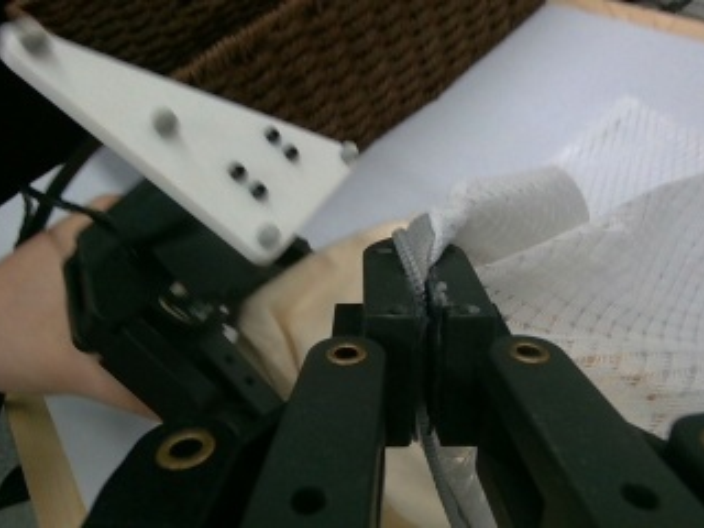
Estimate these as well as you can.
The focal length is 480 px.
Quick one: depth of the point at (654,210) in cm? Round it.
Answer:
Approximately 22 centimeters.
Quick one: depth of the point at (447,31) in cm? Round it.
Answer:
Approximately 34 centimeters.
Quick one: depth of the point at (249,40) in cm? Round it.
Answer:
Approximately 26 centimeters.
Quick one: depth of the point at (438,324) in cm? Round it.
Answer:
Approximately 8 centimeters.
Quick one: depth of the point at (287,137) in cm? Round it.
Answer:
Approximately 14 centimeters.
